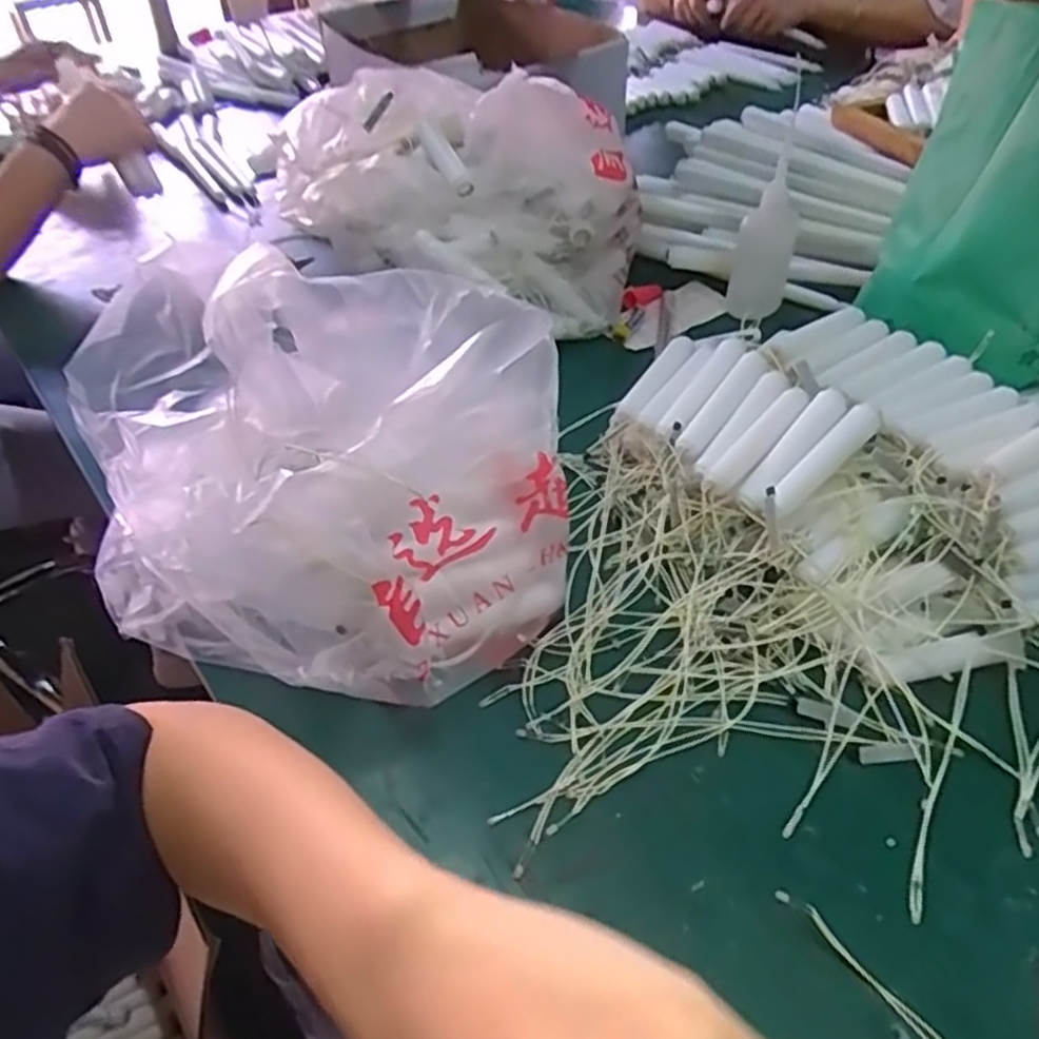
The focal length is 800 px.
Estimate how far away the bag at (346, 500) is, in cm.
45.6
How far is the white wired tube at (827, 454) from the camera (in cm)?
46.5
